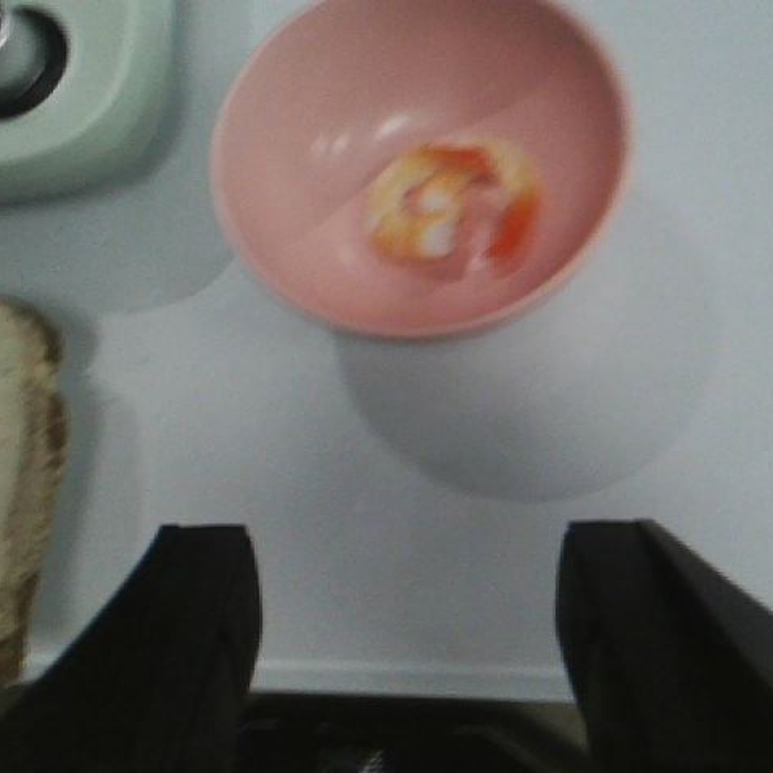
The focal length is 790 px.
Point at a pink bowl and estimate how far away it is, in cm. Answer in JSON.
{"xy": [359, 81], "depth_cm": 29.3}
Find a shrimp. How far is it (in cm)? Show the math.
Position in the image: (421, 216)
Endpoints: (367, 204), (538, 199)
Size in pixels = √((538 − 367)² + (204 − 199)²) = 171 px
True size ≈ 6.3 cm
Distance from the camera = focal length × true size / size in pixels = 790 × 6.3 / 171 = 29.1 cm
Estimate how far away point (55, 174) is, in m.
0.296
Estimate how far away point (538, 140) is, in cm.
28.8
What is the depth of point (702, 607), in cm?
8.7
